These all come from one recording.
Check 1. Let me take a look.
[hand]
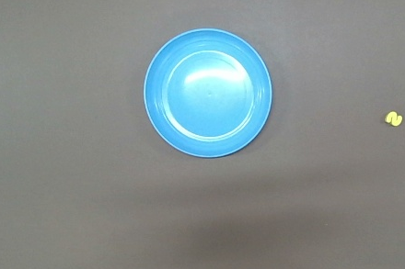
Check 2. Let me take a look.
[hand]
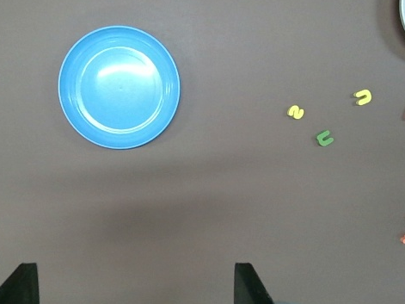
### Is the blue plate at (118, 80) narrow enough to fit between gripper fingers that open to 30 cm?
yes

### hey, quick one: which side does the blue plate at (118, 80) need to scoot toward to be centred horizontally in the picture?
right

